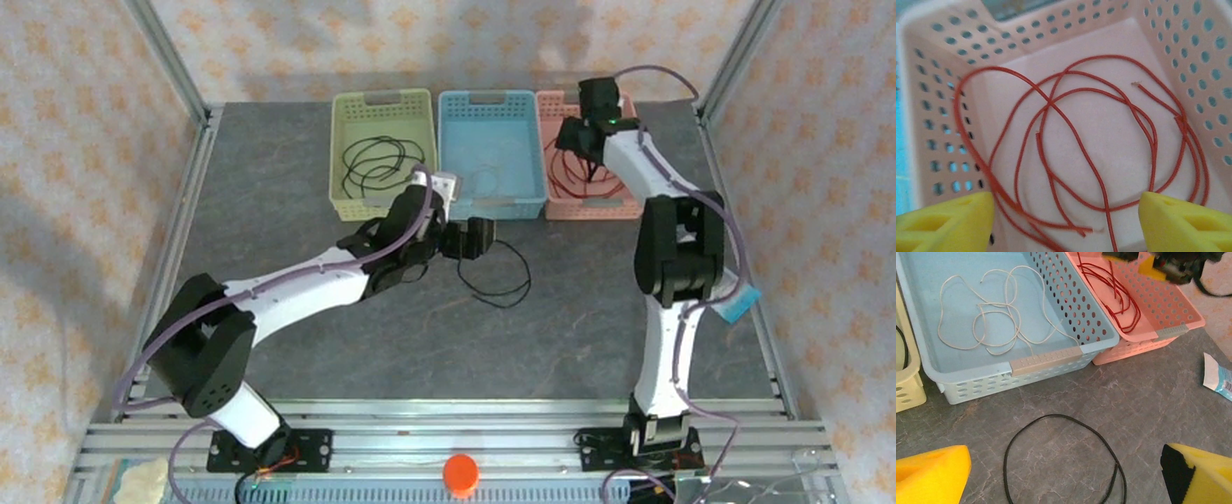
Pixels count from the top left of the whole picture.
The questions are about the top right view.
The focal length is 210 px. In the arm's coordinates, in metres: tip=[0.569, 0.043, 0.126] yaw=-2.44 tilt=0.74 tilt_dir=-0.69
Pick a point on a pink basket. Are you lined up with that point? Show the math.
Pink basket: pixel (1026, 37)
Where the gripper would land if lowered vertically: (1084, 191)
Error right in the image ≈ -0.048 m
Error up in the image ≈ 0.144 m
Image right, in the arm's axes = (cos(yaw), sin(yaw)) = (cos(-2.44), sin(-2.44)) = (-0.764, -0.645)
Image up, in the arm's axes = (-sin(yaw), cos(yaw)) = (0.645, -0.764)
Move = error right * image right + error up * image up = -0.048 * (-0.764, -0.645) + 0.144 * (0.645, -0.764) = (0.130, -0.079) m
Target = tip + move = (0.569, 0.043) + (0.130, -0.079) = (0.699, -0.036) m
Distance to move = sqrt(0.130^2 + (-0.079)^2) = 0.152 m
Lined up (within 0.02 m)? 0.152 >= 0.02, so no
